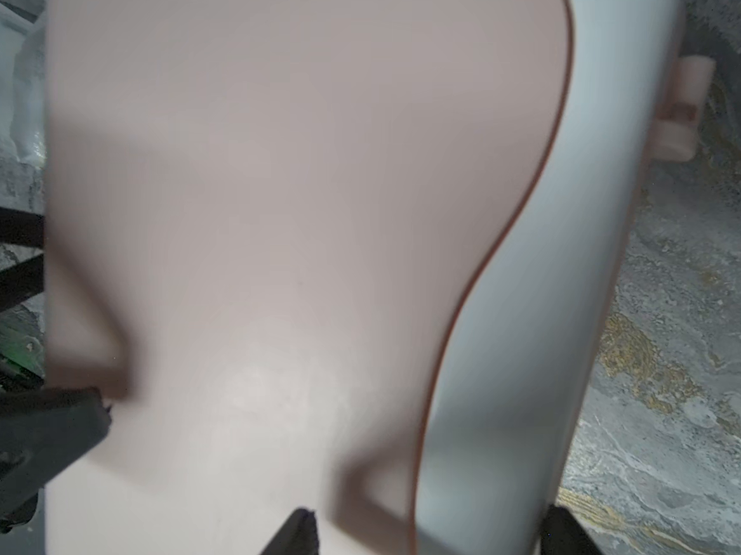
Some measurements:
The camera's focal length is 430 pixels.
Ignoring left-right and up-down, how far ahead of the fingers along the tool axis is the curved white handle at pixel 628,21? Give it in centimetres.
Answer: 1.2 cm
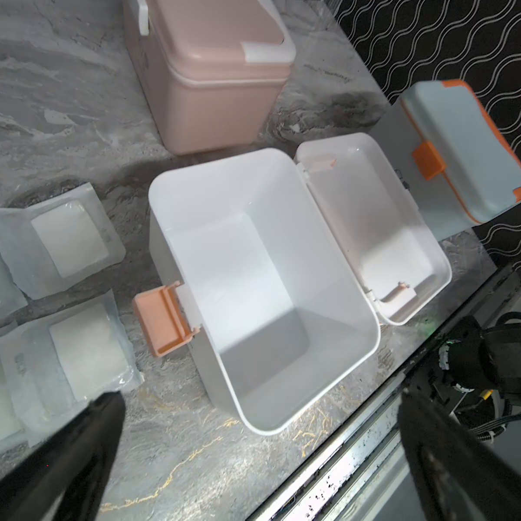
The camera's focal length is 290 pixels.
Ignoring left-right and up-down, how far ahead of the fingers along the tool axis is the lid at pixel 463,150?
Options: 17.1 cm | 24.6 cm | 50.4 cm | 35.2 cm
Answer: 35.2 cm
